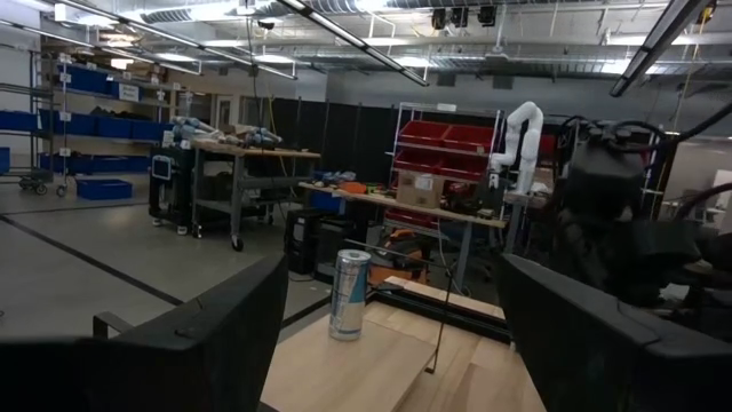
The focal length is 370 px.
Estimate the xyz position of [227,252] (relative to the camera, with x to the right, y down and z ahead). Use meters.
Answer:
(-1.344, 0.406, 3.515)

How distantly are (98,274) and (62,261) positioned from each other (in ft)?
1.357

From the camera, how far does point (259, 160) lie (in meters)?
3.860

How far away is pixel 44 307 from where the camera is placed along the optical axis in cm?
216.9

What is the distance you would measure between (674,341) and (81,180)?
5872 millimetres

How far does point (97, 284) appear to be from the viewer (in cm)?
255.4

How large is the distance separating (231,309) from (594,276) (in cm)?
37.3

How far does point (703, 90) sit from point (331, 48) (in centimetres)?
450.6

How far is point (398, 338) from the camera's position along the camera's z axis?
0.614 meters

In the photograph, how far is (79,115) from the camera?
4446 mm

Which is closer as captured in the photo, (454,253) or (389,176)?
(454,253)

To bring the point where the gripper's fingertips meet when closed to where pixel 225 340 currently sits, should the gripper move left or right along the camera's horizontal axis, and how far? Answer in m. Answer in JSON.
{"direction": "left", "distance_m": 0.034}

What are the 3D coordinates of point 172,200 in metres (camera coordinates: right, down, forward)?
(-2.005, -0.089, 3.765)

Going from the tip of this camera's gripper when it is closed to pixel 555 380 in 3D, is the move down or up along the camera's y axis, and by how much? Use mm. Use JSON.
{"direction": "down", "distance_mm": 21}

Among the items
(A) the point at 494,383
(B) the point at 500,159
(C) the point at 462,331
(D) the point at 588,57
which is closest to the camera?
(A) the point at 494,383

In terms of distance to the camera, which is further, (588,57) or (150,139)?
(150,139)

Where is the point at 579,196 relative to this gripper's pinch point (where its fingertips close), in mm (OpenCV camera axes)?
(199, -32, 256)

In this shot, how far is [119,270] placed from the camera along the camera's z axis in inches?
110.25

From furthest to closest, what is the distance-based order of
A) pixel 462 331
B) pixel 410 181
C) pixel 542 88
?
pixel 542 88
pixel 410 181
pixel 462 331

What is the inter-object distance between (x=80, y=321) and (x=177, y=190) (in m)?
1.856

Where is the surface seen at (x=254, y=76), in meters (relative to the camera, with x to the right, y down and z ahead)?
(-1.602, -1.877, 5.189)

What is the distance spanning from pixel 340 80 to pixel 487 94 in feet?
6.682

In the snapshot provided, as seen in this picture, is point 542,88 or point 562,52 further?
point 542,88

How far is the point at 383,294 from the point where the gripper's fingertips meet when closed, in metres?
0.787

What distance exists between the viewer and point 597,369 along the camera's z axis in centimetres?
7.3

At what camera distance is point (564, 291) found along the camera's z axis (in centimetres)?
8.4

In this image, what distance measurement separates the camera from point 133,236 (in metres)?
3.577
